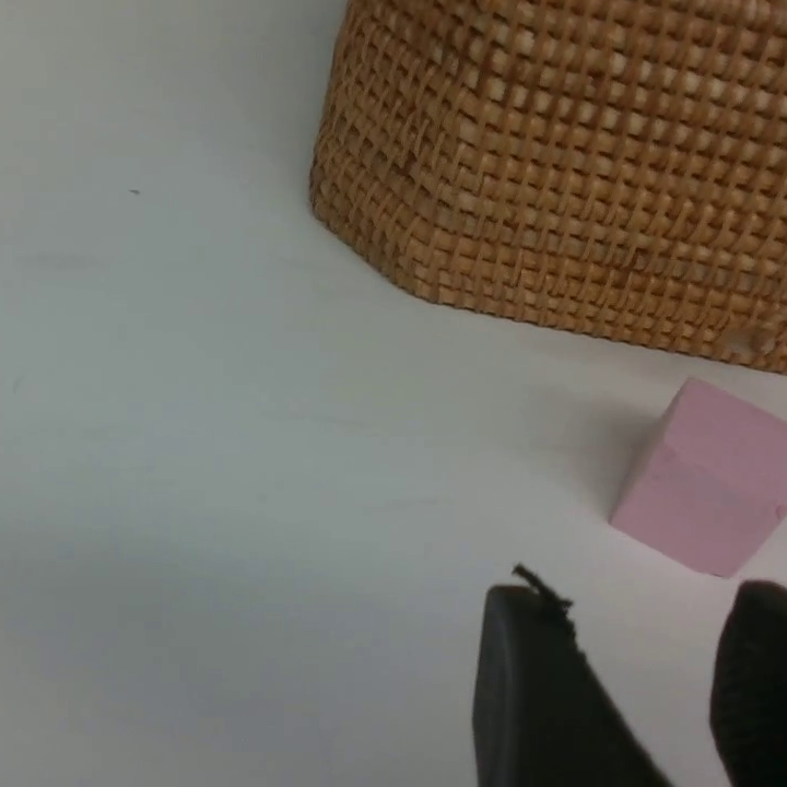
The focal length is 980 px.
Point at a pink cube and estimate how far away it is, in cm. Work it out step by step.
Location: (708, 474)
Endpoints: (673, 559), (755, 406)
Apparent size = sqrt((755 - 673)**2 + (559 - 406)**2) = 174 px
Actual size ~ 4.7 cm
Depth = focal length * actual size / apparent size = 980 * 4.7 / 174 = 26.5 cm
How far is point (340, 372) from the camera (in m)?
0.300
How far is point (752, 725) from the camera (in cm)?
11.0
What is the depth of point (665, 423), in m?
0.265
